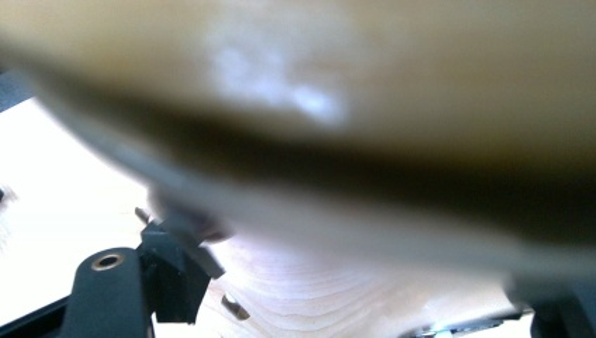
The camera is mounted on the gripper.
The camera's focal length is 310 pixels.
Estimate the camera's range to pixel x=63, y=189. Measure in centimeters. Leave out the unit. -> 37.6
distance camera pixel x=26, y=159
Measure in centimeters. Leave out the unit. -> 39.7
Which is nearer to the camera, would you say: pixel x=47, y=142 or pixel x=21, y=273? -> pixel x=21, y=273
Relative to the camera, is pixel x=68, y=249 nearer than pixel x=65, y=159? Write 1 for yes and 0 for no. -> 1
